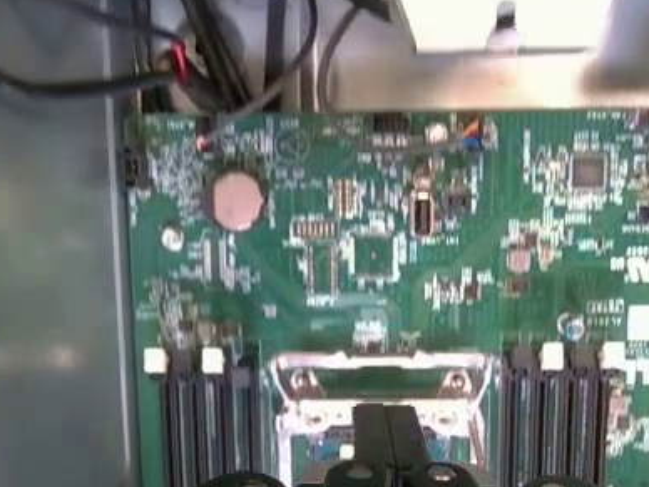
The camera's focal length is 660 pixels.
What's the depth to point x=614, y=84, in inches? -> Roughly 9.1 in
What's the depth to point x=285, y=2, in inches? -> Roughly 9.4 in
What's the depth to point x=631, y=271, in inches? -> Roughly 8.9 in
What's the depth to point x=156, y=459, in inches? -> Roughly 9.8 in
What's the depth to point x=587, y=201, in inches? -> Roughly 8.9 in
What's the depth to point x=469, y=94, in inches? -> Roughly 9.3 in
